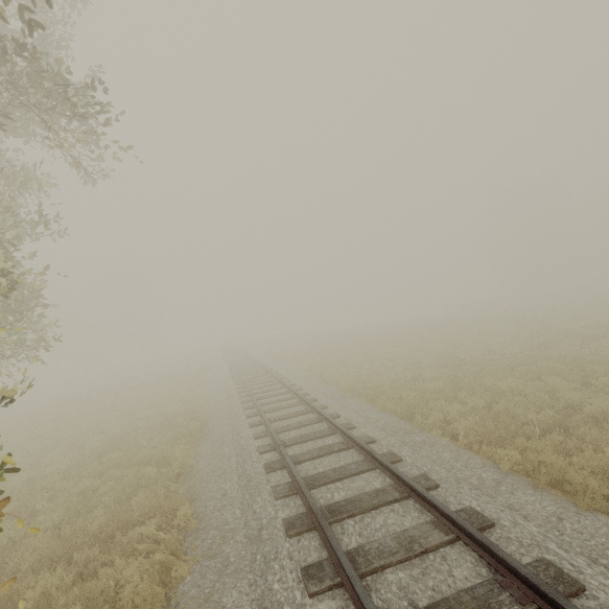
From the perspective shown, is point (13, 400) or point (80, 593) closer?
point (13, 400)

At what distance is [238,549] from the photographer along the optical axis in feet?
16.4

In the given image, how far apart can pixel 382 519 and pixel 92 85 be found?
27.5 feet

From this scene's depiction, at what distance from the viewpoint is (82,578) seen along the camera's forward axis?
560 cm

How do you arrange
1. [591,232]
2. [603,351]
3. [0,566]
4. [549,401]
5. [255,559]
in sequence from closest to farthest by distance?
[255,559] → [0,566] → [549,401] → [603,351] → [591,232]

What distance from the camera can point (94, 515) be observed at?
7.13m

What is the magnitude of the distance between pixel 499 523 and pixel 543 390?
23.9ft

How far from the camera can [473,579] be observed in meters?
3.73

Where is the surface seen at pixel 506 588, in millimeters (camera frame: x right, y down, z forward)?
(1992, 2816, 3484)

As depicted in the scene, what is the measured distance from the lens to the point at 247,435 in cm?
947

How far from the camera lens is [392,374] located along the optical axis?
14.9m

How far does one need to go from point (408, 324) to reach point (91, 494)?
3203 cm

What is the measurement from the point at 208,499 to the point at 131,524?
173 cm

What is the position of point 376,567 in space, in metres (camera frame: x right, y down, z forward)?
(0.83, 3.05, 4.01)

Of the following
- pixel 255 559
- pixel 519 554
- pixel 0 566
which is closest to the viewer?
pixel 519 554

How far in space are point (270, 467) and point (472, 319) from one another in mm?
28726

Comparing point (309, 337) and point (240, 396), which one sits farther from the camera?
point (309, 337)

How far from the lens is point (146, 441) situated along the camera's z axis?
465 inches

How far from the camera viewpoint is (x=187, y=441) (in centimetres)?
1078

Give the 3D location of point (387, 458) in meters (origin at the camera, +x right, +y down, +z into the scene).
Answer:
(1.58, 2.97, 6.63)
